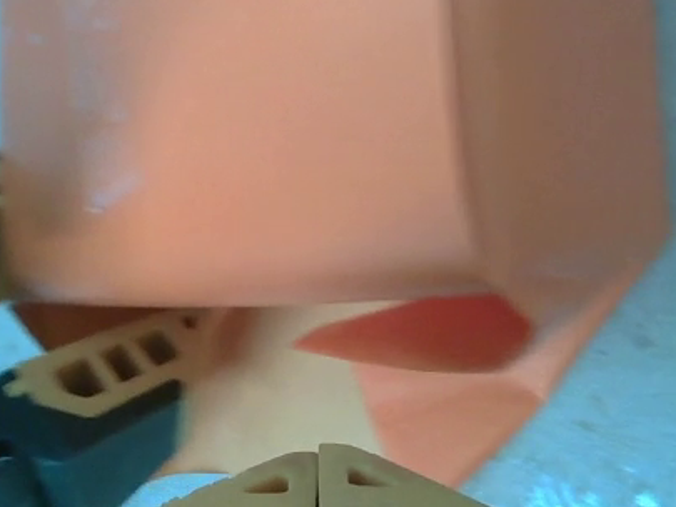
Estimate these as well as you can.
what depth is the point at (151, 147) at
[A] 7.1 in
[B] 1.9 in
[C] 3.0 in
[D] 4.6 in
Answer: D
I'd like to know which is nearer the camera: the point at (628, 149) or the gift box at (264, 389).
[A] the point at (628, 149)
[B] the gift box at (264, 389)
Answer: A
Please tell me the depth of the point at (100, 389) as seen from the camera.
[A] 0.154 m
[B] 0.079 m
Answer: A
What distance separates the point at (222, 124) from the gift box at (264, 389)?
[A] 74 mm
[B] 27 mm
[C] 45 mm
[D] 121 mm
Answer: D
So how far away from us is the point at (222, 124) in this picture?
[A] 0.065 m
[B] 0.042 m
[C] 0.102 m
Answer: C
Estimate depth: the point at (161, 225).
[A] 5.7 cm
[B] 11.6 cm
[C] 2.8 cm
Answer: B
